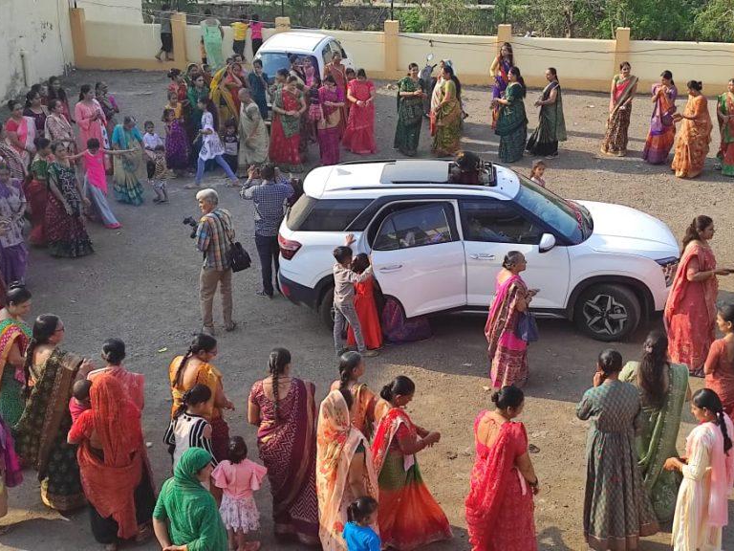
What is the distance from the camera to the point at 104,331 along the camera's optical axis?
10674 mm

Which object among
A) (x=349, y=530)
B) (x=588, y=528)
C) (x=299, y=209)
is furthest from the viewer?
(x=299, y=209)

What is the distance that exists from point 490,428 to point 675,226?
25.6 feet

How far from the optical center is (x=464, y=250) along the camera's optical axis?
9.56m

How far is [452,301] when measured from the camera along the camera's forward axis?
9740mm

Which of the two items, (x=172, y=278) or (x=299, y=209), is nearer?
(x=299, y=209)

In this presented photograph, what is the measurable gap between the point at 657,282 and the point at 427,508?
3.86m

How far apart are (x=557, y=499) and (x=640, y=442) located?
3.01ft

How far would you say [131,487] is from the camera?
7.00m

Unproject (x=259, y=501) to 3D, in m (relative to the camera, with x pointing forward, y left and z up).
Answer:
(7.57, 0.81, -1.70)

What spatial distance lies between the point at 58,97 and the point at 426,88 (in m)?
6.01

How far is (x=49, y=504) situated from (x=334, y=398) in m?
2.69

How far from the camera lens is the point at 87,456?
270 inches

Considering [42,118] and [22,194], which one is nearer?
[22,194]

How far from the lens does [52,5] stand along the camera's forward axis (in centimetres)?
2160

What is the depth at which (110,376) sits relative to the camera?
21.9ft

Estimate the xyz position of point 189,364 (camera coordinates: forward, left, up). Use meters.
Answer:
(6.98, 1.22, -0.62)

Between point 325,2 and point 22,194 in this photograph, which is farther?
point 325,2

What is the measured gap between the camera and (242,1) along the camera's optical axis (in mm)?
28681

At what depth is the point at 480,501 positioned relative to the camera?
20.6 ft

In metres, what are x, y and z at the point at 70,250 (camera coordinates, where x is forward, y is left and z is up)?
(12.56, 3.67, 0.31)

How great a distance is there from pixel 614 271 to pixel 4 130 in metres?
8.37

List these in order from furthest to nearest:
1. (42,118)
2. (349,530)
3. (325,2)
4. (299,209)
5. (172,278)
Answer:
(325,2) → (42,118) → (172,278) → (299,209) → (349,530)
